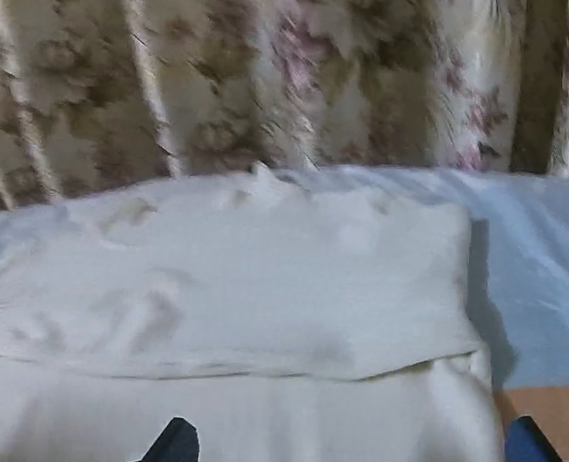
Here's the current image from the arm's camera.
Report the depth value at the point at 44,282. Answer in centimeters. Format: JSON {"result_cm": 32.5}
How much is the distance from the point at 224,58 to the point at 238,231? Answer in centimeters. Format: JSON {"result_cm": 37.4}
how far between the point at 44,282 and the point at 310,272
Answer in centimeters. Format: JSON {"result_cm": 23.1}
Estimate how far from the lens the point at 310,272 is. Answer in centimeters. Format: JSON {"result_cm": 27.6}
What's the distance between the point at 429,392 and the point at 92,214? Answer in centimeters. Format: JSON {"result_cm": 36.8}
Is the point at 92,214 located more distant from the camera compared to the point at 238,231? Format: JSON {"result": true}
